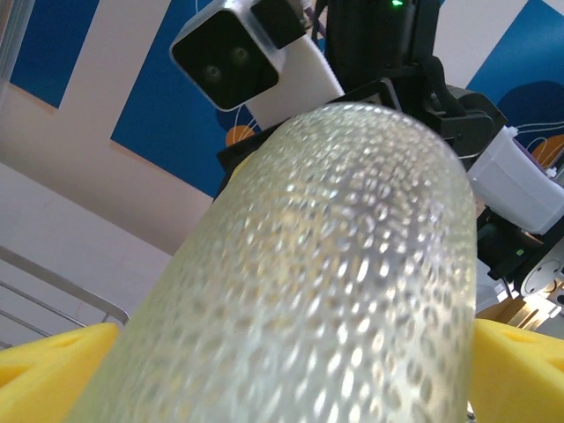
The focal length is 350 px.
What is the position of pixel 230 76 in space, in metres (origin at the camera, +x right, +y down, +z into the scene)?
(-0.025, -0.064, 0.164)

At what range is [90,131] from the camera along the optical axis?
681 millimetres

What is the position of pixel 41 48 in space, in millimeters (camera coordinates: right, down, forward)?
(-447, -303, 637)

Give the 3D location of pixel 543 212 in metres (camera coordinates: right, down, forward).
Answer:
(0.278, 0.002, 0.365)

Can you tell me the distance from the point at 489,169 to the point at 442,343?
0.299 m

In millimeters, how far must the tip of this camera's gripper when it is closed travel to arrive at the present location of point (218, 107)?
128

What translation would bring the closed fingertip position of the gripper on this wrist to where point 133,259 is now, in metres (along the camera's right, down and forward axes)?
(-0.267, 0.051, 0.521)

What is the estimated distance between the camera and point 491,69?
2.053 ft

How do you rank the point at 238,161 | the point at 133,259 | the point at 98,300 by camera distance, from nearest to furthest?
the point at 238,161
the point at 98,300
the point at 133,259

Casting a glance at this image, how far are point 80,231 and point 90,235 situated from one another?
17 mm

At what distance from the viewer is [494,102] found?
2.105ft

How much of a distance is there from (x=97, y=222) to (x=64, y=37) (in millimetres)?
346

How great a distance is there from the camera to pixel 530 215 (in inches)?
14.37

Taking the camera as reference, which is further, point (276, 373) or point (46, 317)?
point (46, 317)

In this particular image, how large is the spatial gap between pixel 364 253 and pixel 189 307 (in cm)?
3.4

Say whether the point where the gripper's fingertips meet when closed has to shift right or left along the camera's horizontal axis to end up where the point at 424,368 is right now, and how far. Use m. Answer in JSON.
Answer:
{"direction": "right", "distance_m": 0.023}

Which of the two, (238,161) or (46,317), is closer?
(238,161)

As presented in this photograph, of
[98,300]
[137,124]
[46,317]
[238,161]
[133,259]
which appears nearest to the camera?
[238,161]

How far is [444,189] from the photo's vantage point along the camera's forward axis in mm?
88

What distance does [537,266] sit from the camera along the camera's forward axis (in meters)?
0.390

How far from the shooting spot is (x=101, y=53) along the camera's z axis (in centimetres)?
63.9

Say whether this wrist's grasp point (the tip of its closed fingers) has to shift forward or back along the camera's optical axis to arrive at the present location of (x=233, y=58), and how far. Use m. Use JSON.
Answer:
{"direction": "forward", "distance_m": 0.063}

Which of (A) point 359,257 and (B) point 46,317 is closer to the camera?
(A) point 359,257

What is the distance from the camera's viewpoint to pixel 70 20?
0.623 metres

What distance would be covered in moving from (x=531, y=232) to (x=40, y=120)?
0.837 m

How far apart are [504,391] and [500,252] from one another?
15.91 inches

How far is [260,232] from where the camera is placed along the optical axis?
0.070 meters
